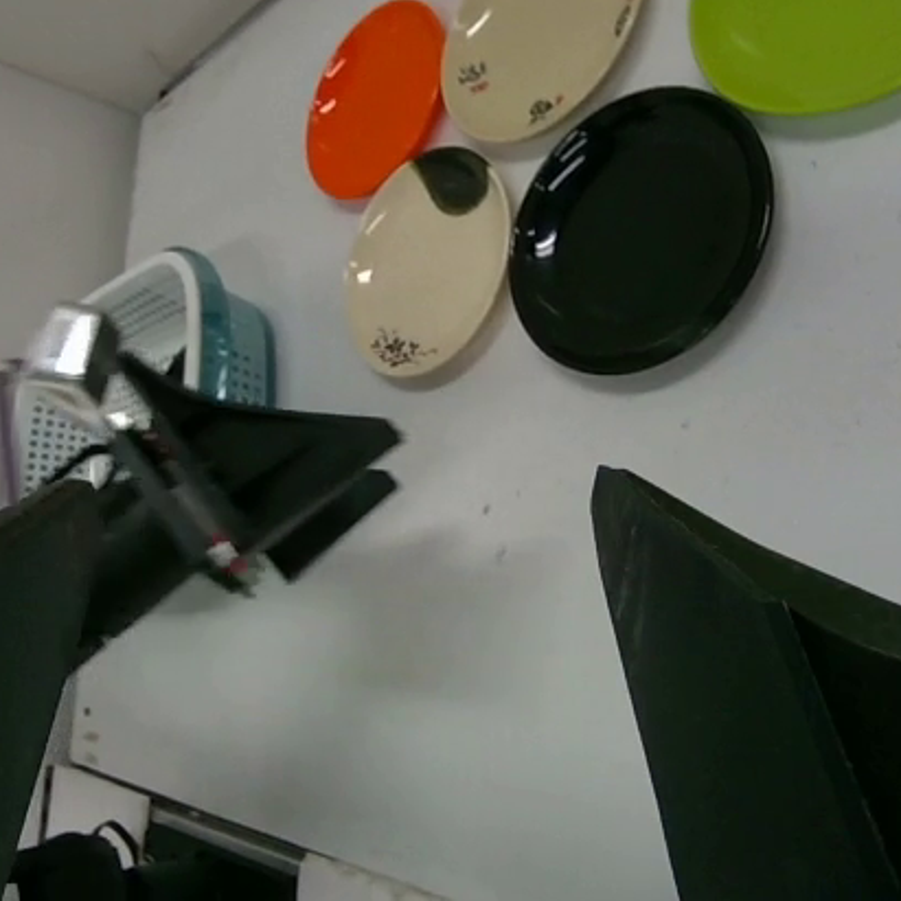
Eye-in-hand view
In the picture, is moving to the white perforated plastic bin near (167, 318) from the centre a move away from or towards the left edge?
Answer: towards
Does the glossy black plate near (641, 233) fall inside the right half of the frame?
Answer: yes
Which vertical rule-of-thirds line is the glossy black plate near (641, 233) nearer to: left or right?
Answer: right
